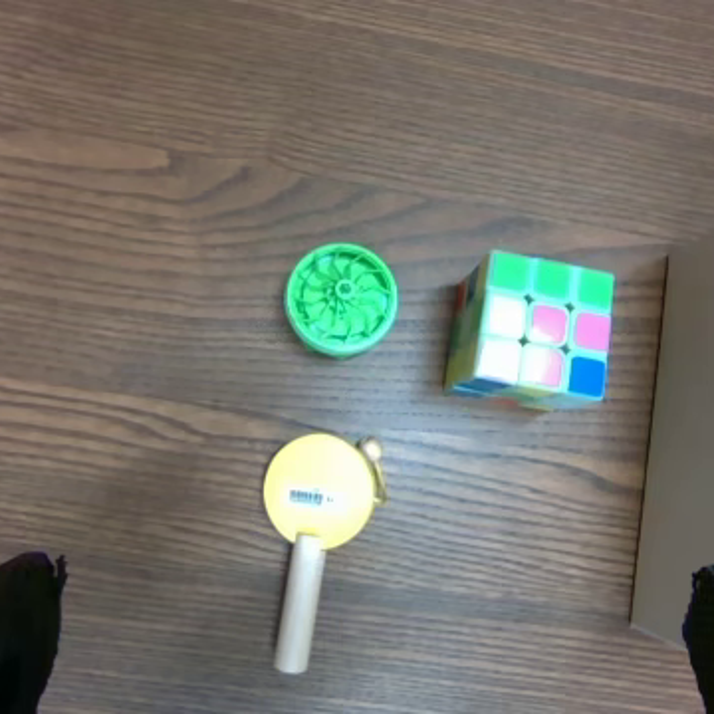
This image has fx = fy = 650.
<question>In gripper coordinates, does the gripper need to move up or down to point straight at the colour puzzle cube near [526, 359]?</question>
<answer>Down</answer>
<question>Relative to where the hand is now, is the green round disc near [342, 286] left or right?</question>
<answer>Left</answer>
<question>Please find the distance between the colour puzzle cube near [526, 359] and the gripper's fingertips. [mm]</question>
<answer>184 millimeters</answer>
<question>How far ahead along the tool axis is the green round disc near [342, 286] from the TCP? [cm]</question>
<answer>20.9 centimeters</answer>
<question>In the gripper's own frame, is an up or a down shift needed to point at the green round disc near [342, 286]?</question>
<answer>Down</answer>
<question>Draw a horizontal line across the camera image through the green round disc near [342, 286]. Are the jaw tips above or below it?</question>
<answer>Below</answer>
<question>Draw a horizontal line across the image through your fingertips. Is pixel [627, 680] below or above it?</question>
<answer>Below</answer>
